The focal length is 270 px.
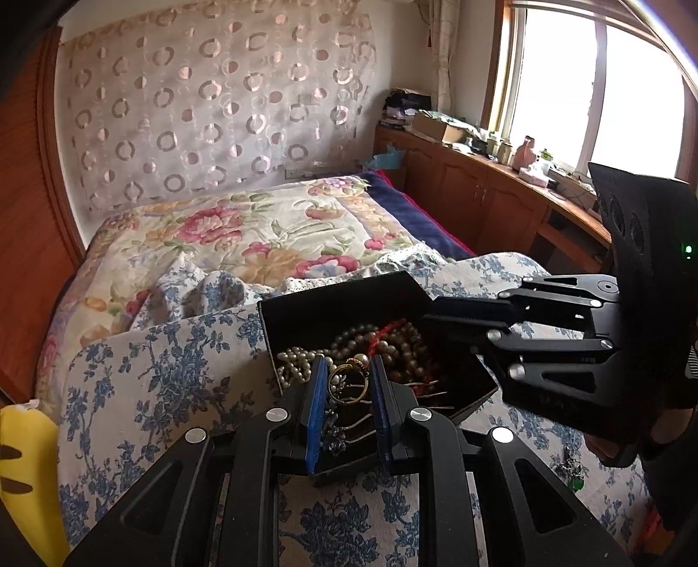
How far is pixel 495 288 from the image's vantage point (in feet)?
1.040

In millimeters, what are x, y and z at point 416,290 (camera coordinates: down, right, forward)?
(-5, 56, 217)

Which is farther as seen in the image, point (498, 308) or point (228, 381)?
point (228, 381)

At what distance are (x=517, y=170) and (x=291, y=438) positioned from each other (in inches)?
68.92

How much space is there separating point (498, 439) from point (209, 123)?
2.007 meters

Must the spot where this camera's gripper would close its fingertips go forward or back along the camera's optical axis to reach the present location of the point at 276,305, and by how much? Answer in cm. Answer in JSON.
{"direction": "forward", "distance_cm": 6.1}

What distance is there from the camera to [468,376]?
0.565ft

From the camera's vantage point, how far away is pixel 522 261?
37.9cm

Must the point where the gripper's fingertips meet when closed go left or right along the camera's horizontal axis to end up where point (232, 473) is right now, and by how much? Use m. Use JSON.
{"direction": "left", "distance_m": 0.028}

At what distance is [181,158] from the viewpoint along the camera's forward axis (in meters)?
1.392

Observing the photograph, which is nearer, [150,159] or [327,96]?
[150,159]

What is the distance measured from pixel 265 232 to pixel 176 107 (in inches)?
51.91

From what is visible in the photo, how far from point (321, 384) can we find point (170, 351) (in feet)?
0.637

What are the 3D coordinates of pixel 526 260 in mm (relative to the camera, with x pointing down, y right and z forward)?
(-63, 306, 385)

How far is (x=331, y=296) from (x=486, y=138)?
1855 mm

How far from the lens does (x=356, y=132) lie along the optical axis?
1834 millimetres

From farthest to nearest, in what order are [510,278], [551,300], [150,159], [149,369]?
[150,159]
[510,278]
[149,369]
[551,300]

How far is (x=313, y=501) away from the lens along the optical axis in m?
0.138

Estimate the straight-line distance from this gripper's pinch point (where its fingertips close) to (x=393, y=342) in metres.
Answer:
0.084

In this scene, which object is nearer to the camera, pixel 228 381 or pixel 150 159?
pixel 228 381

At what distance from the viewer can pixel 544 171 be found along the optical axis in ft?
3.677

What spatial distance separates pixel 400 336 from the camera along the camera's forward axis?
0.695 feet

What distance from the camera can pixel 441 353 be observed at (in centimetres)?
19.7

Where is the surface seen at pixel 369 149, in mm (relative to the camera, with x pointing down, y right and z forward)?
(-1218, 170, 1982)

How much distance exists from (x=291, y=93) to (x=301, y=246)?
1414 mm

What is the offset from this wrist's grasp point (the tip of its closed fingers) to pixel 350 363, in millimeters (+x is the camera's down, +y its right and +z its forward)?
(14, 1, 63)

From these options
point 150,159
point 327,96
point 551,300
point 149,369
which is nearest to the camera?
point 551,300
